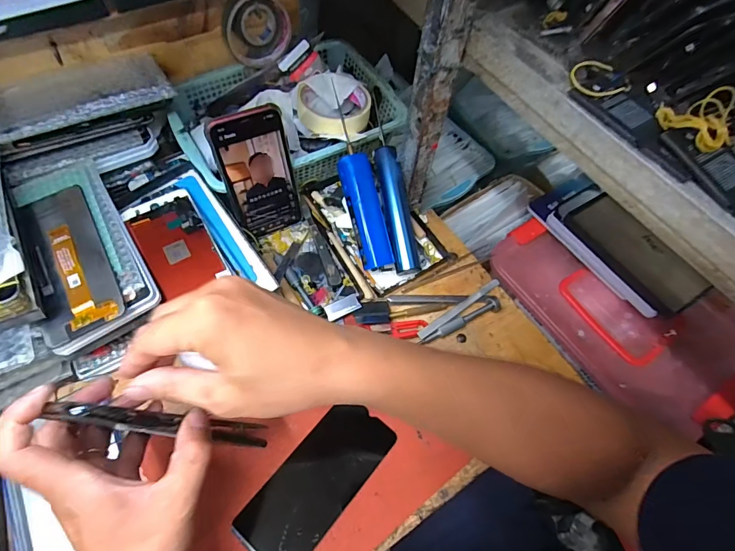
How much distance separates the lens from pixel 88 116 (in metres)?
0.40

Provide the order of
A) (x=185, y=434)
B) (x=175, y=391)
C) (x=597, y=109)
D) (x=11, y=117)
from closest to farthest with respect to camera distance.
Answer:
(x=175, y=391), (x=185, y=434), (x=597, y=109), (x=11, y=117)

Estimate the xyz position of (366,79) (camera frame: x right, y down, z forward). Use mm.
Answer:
(-1, -267, 557)

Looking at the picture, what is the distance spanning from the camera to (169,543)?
244 mm

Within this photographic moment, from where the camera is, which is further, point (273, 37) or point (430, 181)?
point (430, 181)

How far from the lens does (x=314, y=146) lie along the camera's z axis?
536 millimetres

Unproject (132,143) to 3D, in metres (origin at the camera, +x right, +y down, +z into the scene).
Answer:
(-0.261, -0.146, 0.453)

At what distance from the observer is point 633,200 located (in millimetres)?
301

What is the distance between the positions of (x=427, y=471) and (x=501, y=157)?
57.4 cm

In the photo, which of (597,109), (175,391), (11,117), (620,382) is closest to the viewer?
(175,391)

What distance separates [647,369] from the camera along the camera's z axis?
0.47m

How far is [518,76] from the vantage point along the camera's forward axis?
33.6 centimetres

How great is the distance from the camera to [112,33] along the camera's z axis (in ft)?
1.44

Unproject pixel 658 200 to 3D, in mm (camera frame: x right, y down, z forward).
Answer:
(204, -52, 284)

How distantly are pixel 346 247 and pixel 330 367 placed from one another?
0.28 metres

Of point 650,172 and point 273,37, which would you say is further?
point 273,37

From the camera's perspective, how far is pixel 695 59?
0.28m

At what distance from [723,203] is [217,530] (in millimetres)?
459

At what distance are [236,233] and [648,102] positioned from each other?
1.284ft

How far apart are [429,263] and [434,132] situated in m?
0.15

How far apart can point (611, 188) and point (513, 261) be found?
23.9 centimetres

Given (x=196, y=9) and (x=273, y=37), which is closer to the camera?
(x=196, y=9)

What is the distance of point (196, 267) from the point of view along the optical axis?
415 mm
